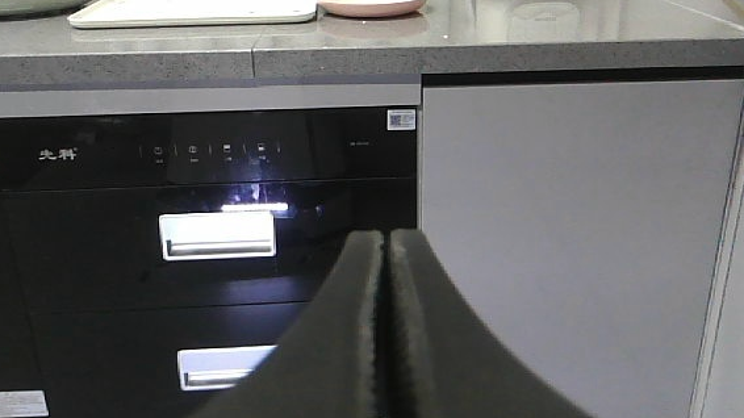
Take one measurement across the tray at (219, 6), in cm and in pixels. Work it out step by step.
Physical span: about 38.4 cm
Endpoints: (79, 11), (315, 3)
Span in pixels = sqrt((315 - 79)^2 + (11 - 3)^2) = 236 px
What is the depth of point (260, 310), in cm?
102.3
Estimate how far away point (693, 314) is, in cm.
105.9
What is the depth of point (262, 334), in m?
1.037
